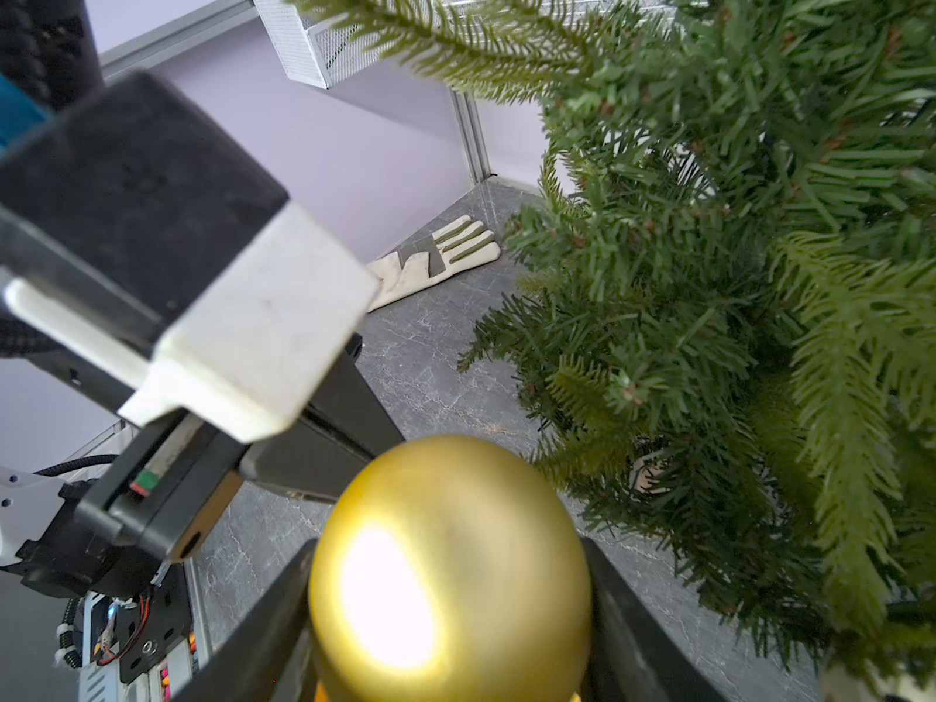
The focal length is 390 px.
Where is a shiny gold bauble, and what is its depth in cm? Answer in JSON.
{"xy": [449, 593], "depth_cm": 6.4}
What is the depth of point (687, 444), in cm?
16.9
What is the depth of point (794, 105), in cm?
11.4
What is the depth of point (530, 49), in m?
0.128
